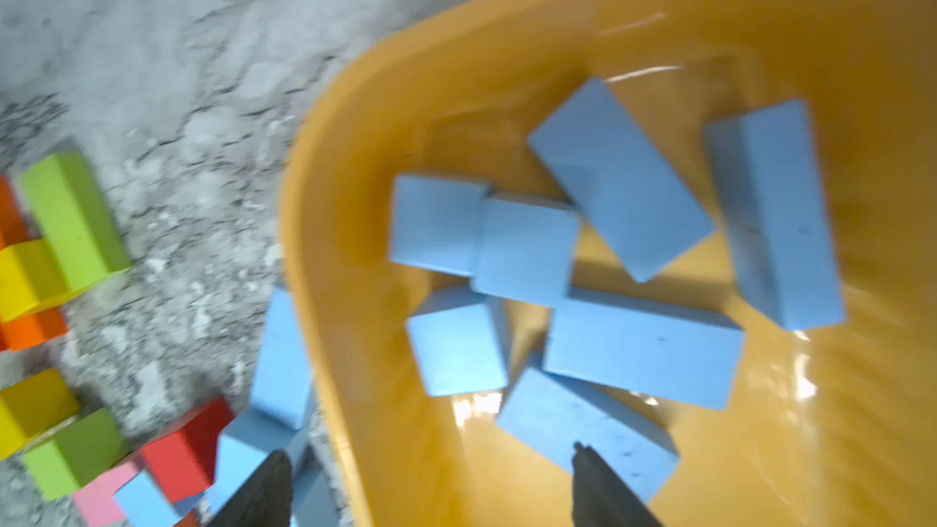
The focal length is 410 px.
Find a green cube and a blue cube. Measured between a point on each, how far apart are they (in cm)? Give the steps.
Green cube: at (86, 446), depth: about 22.7 cm
Blue cube: at (761, 148), depth: about 11.1 cm
Offset in the image plane: about 31.3 cm
Depth offset = 22.7 - 11.1 = 11.6 cm
Straight-line distance = sqrt(offset in the image plane^2 + depth offset^2) = sqrt(31.3^2 + 11.6^2) = 33.4 cm
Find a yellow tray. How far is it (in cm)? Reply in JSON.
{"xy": [845, 497], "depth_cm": 14.2}
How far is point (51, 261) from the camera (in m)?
0.21
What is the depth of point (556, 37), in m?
0.11
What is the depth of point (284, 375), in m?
0.19
